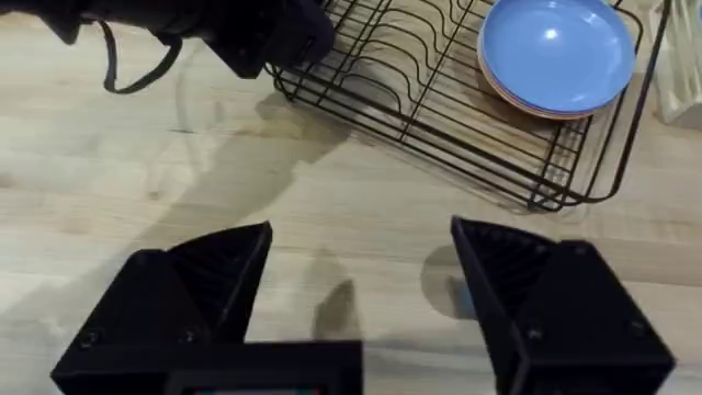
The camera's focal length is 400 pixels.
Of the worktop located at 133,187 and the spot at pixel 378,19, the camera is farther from the spot at pixel 378,19.
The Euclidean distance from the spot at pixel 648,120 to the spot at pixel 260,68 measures 47.9 cm.
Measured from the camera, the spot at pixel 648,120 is 50.0 cm away.
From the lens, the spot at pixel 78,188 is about 46.0 cm away.
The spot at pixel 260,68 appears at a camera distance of 31.1 cm.
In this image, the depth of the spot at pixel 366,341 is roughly 40.6 cm.
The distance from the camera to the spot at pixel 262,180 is 46.6 cm.
